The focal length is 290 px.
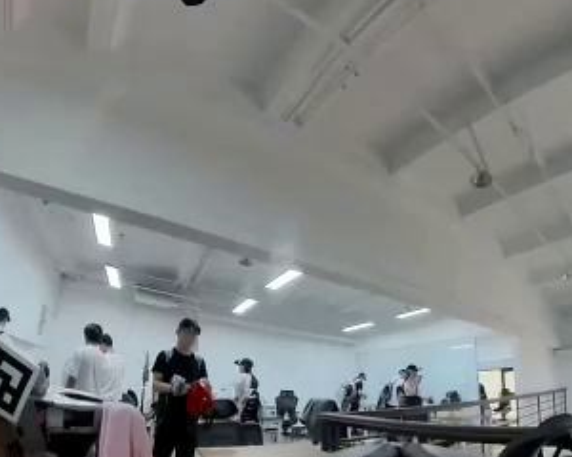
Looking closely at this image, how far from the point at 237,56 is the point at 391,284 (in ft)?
8.420

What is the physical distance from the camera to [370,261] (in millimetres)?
2769

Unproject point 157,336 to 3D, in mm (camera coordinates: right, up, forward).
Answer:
(-3191, -2362, 6816)

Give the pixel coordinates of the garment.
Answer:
(126, 456)

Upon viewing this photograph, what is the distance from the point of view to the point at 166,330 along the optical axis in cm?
692.5

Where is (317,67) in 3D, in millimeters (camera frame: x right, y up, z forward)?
(179, 1312, 2343)

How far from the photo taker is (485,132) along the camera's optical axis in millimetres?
2744

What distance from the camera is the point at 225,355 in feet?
22.282

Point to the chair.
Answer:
[551, 444]

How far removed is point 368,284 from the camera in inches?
106.22

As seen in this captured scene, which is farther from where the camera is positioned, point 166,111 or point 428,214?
point 428,214

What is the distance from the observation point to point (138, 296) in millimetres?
6874

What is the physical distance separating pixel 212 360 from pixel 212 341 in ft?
1.470

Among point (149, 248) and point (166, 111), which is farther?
point (149, 248)

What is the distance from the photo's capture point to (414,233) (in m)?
3.292

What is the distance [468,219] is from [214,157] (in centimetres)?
375.9

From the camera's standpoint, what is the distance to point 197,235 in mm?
2211

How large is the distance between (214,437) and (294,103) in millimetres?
2967

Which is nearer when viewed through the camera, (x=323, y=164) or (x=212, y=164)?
(x=212, y=164)
